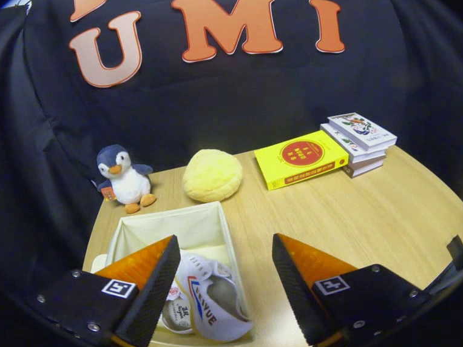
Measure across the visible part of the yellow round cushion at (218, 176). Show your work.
True span ≈ 15.8 cm
Opposite edges: (182, 176), (243, 176)
Apparent span = 243 - 182 = 61 px
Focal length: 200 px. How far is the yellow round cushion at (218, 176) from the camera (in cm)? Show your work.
Distance = focal length * true span / apparent span = 200 * 15.8 / 61 = 51.8 cm
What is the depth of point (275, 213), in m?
0.48
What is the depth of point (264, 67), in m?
0.63
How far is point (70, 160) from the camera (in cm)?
70.6
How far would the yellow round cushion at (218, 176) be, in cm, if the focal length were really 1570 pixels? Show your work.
Distance = focal length * true span / apparent span = 1570 * 15.8 / 61 = 406.7 cm
